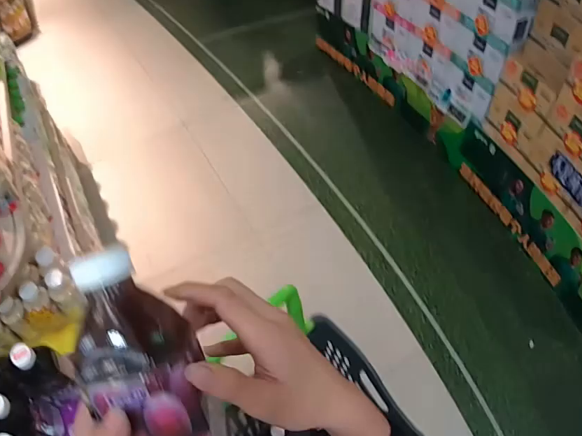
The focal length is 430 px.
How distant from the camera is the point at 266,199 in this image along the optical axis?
2.182 m

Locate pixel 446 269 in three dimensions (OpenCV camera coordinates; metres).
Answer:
(0.765, 0.230, 1.983)

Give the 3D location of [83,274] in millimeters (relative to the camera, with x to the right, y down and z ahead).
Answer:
(-129, 35, 244)

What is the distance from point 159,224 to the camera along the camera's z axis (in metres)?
1.964

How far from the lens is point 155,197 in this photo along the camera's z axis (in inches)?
81.86

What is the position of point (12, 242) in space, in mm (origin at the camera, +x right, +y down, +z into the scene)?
(-525, 42, 694)

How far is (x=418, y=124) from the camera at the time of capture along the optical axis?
2.426 metres

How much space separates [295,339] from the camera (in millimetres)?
298

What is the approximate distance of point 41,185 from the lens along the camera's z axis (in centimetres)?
110.8

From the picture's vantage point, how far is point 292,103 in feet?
8.706

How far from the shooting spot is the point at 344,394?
30.2cm

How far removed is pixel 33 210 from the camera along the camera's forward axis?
35.22 inches
